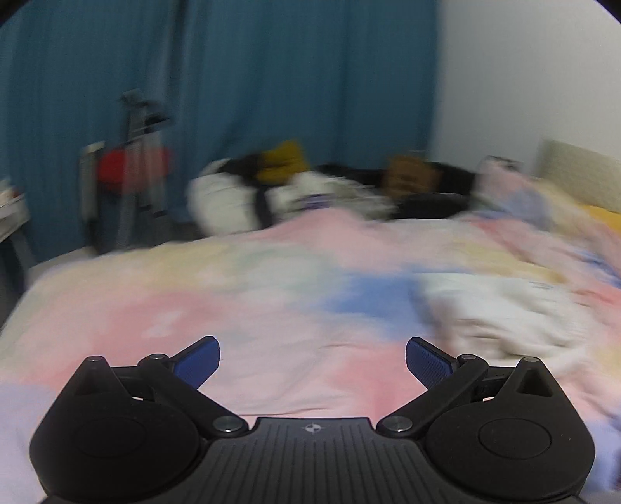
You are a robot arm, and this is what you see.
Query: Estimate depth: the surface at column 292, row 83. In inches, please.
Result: Approximately 59.1 inches.
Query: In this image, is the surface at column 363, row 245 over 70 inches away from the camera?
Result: No.
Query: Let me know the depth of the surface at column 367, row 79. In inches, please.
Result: Approximately 65.3 inches.
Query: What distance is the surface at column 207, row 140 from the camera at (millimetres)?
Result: Approximately 1472 millimetres.
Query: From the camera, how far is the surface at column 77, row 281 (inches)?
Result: Approximately 20.8 inches.
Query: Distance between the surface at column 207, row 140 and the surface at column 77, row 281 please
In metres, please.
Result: Approximately 1.211 metres.
